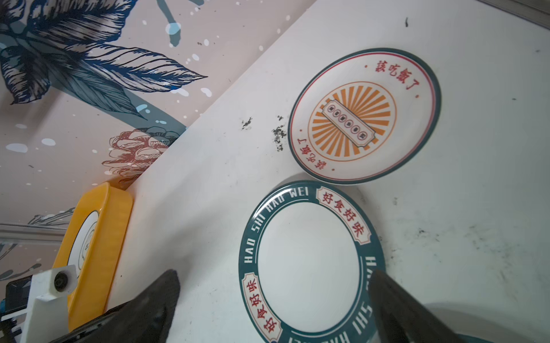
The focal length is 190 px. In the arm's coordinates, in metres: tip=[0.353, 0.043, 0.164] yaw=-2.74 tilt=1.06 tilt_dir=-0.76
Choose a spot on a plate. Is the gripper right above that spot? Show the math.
Plate: pixel (365, 113)
Where the gripper would land: (351, 273)
Gap right in the image ≈ 0.050 m
Gap up in the image ≈ 0.172 m
Image right, in the arm's axes = (cos(yaw), sin(yaw)) = (cos(-2.74), sin(-2.74)) = (-0.920, -0.391)
Image up, in the arm's axes = (-sin(yaw), cos(yaw)) = (0.391, -0.920)
Move = gap right × image right + gap up × image up = 0.050 × (-0.920, -0.391) + 0.172 × (0.391, -0.920) = (0.021, -0.178) m
Goal = tip + move = (0.353, 0.043) + (0.021, -0.178) = (0.374, -0.135) m
Distance to move = √(0.021² + (-0.178)²) = 0.179 m
Lined up (within 0.02 m)? 0.179 ≥ 0.02, so no
